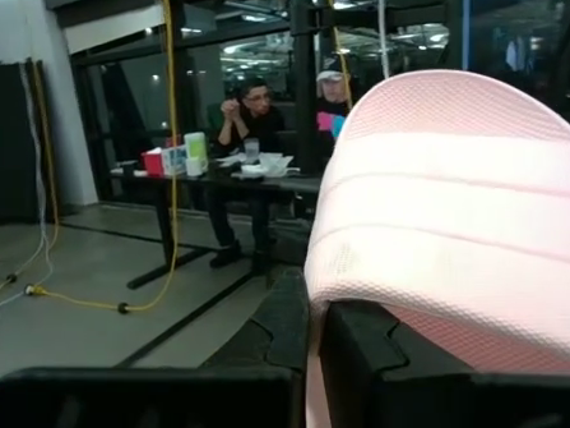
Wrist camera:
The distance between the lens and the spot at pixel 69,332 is 8 feet.
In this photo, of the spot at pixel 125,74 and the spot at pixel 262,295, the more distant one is the spot at pixel 125,74.
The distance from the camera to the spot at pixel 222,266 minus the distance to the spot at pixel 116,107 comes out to -5 feet.
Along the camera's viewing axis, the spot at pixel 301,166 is 4 feet out.
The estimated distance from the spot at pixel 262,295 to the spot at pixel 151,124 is 9 feet.
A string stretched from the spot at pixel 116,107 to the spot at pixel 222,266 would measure 9 feet.
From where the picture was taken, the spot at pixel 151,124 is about 15 feet away.
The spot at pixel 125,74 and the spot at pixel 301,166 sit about 13 feet from each other.
